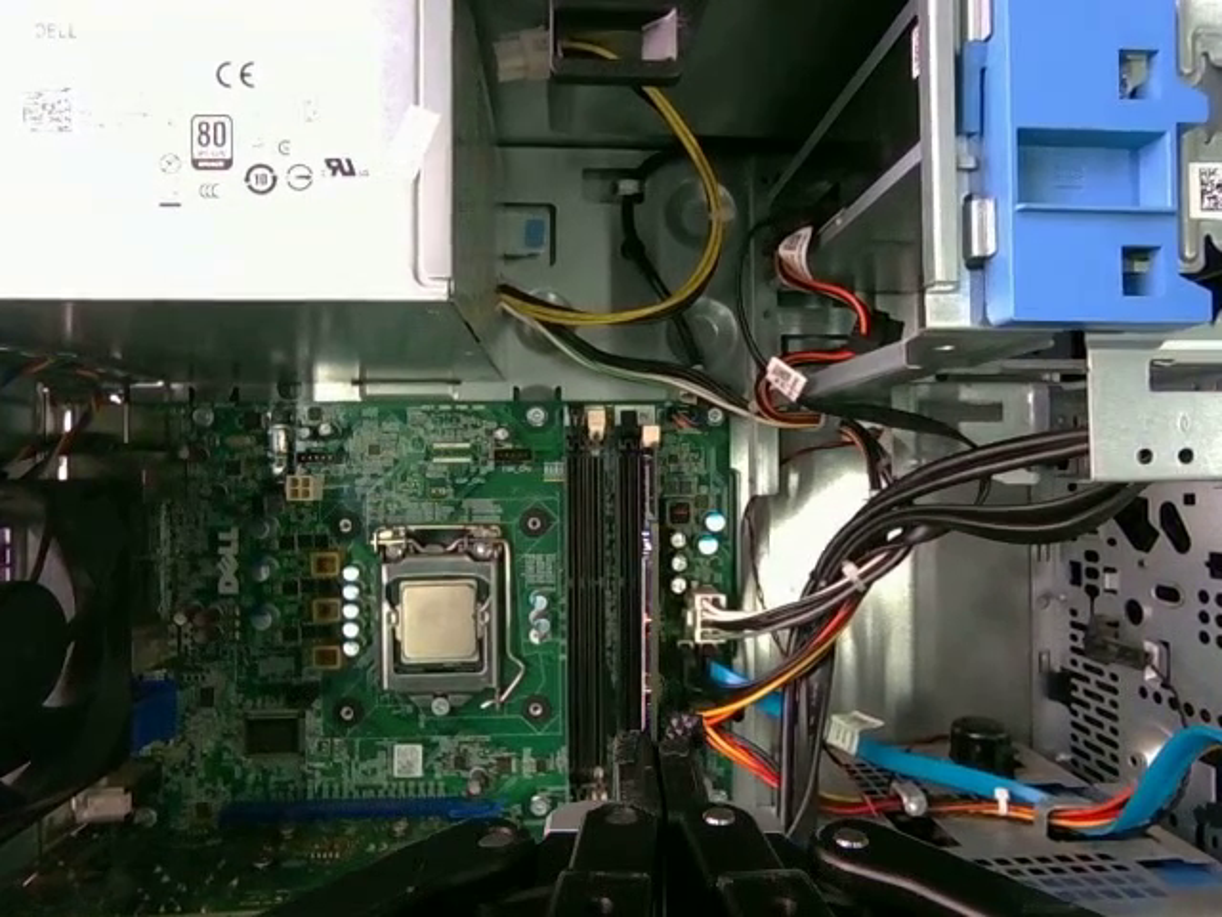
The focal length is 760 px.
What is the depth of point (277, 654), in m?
0.299
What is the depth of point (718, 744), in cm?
27.6
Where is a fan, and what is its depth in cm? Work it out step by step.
Position in the image: (69, 533)
Edges: (70, 482), (70, 793)
Span in pixels = 793 − 482 = 311 px
Physical span ≈ 9.1 cm
Distance from the camera = focal length × physical span / span in pixels = 760 × 9.1 / 311 = 22.2 cm
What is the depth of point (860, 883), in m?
0.097
